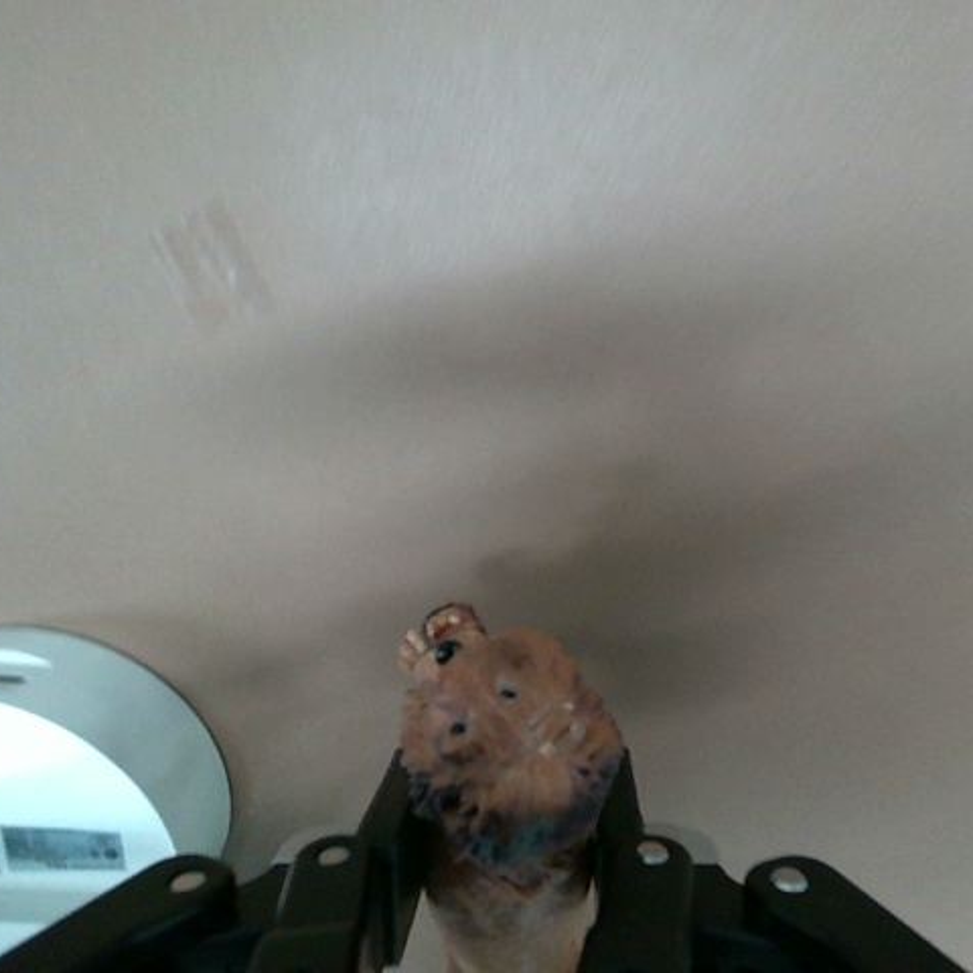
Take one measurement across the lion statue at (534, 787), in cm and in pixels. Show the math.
Actual size ≈ 3.4 cm
Edge pixels: (413, 790), (611, 786)
Size in pixels = √((611 − 413)² + (790 − 786)²) = 198 px
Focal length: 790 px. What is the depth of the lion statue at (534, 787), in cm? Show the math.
Distance = focal length × actual size / size in pixels = 790 × 3.4 / 198 = 13.6 cm
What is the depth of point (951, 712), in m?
0.25
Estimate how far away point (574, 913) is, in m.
0.15
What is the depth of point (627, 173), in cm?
20.3
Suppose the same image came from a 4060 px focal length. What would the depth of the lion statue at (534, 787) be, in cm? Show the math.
Distance = focal length × actual size / size in pixels = 4060 × 3.4 / 198 = 69.7 cm
